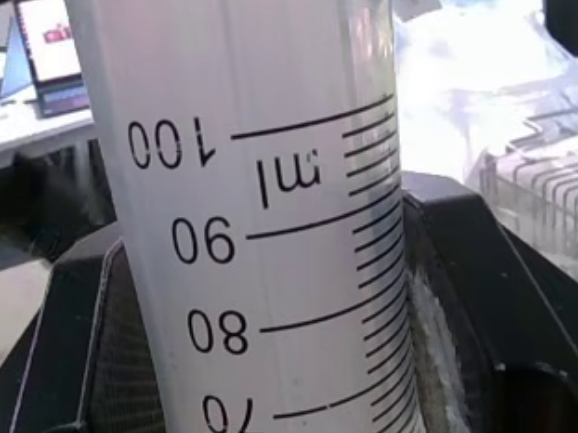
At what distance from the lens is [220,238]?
7.3 centimetres

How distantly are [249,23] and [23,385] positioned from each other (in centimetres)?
3.9

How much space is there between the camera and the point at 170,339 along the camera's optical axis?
0.079 m

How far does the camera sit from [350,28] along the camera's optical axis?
0.071 m

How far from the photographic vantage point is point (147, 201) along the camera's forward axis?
0.074 meters

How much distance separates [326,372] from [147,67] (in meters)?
0.037

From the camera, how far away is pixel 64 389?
6.2 centimetres

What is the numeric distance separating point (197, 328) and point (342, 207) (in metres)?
0.020

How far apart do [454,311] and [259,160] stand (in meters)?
0.023

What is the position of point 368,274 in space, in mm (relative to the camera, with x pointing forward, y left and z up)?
(78, -8, -6)

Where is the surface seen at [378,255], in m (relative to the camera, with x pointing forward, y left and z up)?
(0.079, -0.009, -0.004)

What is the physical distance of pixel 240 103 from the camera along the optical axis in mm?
69

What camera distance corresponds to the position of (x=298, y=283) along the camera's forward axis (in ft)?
0.245

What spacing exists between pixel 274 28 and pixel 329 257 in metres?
0.023

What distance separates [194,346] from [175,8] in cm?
3.5

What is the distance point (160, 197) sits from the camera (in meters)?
0.073

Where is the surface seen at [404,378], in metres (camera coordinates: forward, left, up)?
(0.085, -0.013, -0.018)

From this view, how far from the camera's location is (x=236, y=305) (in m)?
0.075
